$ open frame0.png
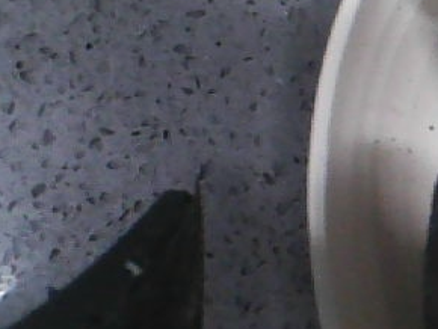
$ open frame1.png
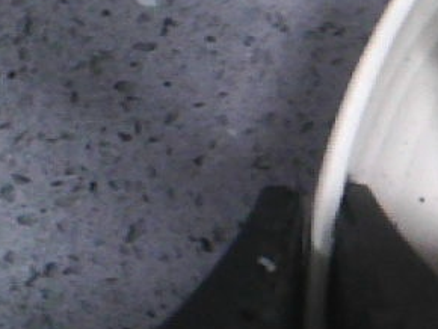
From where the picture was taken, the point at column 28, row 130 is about 5.2 inches away.
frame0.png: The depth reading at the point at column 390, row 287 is 6.0 inches.
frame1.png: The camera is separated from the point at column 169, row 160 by 5.4 inches.
